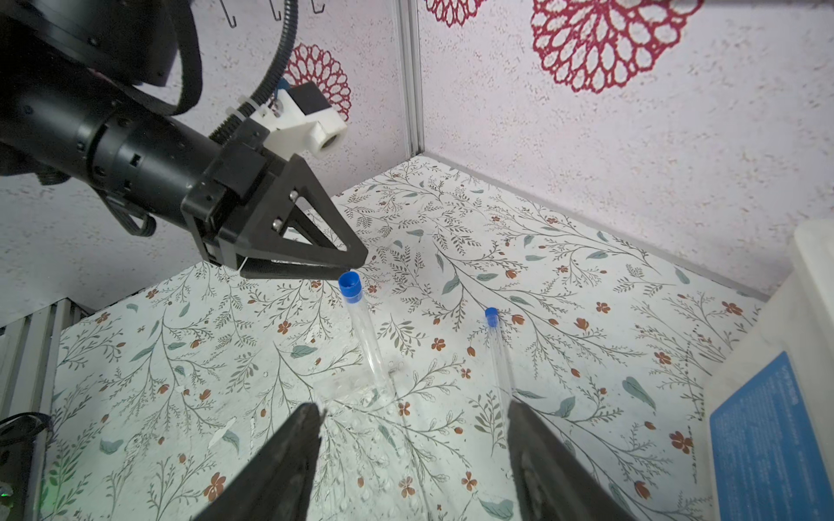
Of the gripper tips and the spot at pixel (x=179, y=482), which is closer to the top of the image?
the gripper tips
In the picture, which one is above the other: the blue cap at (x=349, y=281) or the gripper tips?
the blue cap at (x=349, y=281)
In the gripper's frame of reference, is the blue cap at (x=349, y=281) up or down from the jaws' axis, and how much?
0.9 in down
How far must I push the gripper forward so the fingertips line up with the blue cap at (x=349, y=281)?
4.7 in
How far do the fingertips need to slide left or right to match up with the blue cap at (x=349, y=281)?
1.7 in left
